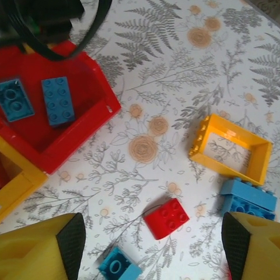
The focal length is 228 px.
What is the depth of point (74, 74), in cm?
30.4
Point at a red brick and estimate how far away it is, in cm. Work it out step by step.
Pixel: (166, 218)
Edges: (148, 228), (183, 208)
Apparent size = √((183 − 148)² + (228 − 208)²) = 40 px
True size ≈ 5.0 cm
Distance from the camera = focal length × true size ÷ apparent size = 228 × 5.0 ÷ 40 = 28.5 cm
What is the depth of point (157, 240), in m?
0.285
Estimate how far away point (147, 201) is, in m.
0.296
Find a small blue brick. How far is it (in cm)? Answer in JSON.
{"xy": [119, 266], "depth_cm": 25.4}
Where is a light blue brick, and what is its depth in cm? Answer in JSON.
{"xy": [248, 201], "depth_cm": 29.2}
